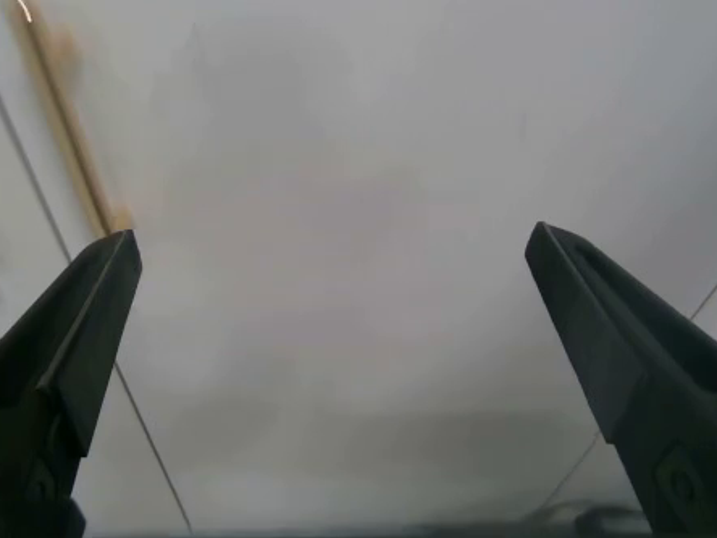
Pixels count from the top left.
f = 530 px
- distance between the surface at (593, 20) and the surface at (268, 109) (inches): 5.2
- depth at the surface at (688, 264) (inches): 13.0
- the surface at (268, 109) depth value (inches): 8.6
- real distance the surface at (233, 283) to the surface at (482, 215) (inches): 5.5
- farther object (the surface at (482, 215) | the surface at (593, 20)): surface at (482, 215)
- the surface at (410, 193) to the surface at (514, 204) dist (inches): 2.2
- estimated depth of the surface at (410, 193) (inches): 10.3
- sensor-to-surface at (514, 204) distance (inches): 10.9
